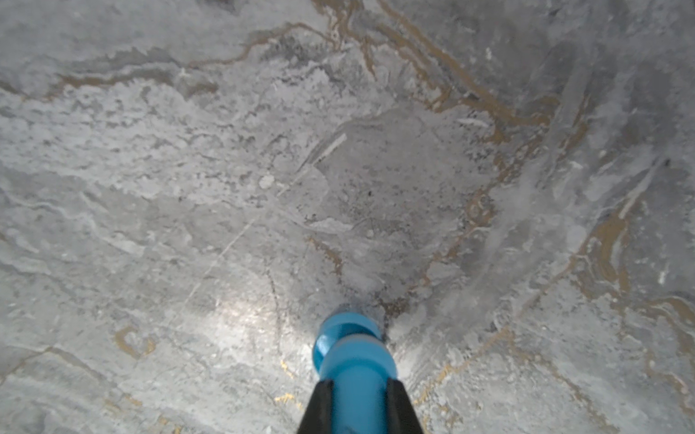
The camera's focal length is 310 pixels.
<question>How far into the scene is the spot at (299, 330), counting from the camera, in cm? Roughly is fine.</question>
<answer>roughly 12 cm</answer>
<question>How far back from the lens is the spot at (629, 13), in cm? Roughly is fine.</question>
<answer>roughly 9 cm</answer>
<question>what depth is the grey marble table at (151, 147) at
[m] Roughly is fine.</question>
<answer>roughly 0.11 m</answer>
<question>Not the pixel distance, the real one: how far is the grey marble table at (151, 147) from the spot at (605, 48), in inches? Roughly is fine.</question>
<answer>roughly 6 in</answer>
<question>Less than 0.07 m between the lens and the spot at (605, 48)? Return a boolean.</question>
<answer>false</answer>
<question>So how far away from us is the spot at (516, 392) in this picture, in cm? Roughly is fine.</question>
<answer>roughly 12 cm</answer>
